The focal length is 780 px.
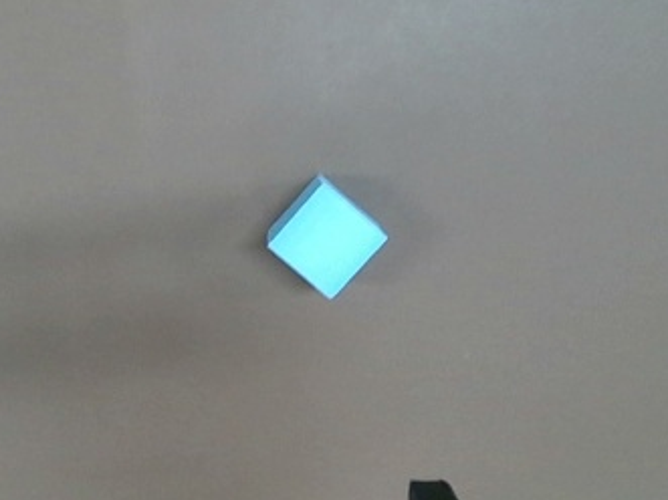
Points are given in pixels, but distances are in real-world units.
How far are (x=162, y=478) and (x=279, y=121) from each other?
0.31 metres

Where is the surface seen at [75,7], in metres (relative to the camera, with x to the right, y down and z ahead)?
(-0.194, -0.184, 0.562)

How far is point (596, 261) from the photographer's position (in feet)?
2.06

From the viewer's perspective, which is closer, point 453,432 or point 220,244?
point 220,244

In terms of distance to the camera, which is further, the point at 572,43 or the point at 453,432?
the point at 453,432

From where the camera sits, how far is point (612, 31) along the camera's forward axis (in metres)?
0.59

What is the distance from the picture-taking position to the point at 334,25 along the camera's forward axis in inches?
22.76

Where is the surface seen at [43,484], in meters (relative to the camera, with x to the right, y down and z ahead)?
(-0.245, 0.199, 0.641)

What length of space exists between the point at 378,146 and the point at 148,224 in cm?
18.8

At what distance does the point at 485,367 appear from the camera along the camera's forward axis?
64.1 cm

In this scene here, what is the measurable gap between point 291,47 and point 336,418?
0.30 metres

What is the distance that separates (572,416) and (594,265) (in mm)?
123

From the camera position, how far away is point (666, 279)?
633 mm

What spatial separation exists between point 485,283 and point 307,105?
0.19 meters

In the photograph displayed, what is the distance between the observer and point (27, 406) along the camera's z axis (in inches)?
24.65

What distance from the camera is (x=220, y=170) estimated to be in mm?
595

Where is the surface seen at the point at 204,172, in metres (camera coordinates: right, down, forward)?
(-0.100, -0.060, 0.595)

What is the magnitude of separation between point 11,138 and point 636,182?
479mm

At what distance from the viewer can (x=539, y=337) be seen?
25.11 inches

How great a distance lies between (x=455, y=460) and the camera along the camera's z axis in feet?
2.15

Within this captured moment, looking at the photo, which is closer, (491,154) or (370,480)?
(491,154)
